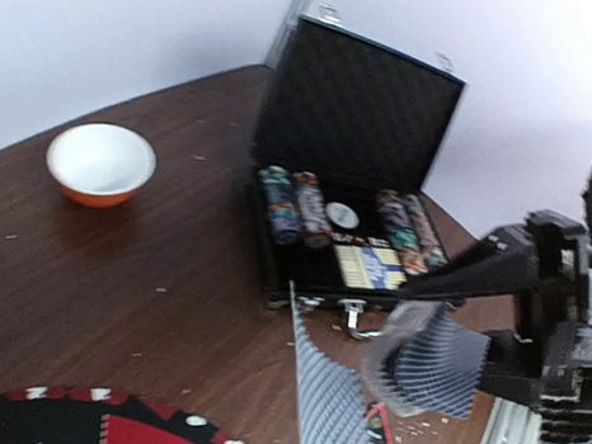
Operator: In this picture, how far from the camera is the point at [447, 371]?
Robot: 19.0 centimetres
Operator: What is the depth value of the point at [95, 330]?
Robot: 37.0 centimetres
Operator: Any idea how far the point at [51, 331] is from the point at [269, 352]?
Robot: 22.4 centimetres
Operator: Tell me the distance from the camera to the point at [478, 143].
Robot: 73.4 centimetres
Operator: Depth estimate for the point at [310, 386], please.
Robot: 11.3 centimetres
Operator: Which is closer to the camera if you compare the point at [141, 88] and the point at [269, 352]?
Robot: the point at [269, 352]
